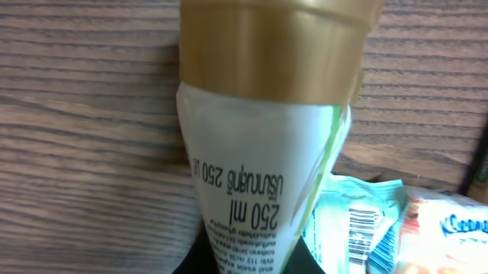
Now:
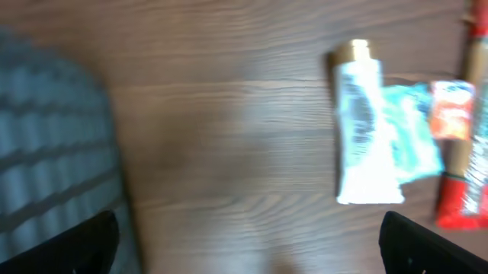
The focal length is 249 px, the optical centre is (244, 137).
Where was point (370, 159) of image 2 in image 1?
out of view
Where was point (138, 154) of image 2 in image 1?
out of view
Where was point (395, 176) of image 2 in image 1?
out of view
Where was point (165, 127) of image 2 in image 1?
out of view
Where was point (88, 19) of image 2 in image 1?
out of view
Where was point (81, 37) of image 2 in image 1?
out of view
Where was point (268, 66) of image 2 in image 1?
out of view
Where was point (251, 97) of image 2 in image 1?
out of view
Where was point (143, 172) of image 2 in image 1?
out of view
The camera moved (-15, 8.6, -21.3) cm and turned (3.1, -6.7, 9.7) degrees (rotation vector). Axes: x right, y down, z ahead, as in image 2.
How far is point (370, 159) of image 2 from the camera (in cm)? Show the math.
Same point in image 1: out of view, so can't triangulate
Depth ≈ 30.5 cm
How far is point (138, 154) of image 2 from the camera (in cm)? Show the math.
Same point in image 1: out of view, so can't triangulate
Depth ≈ 34.6 cm
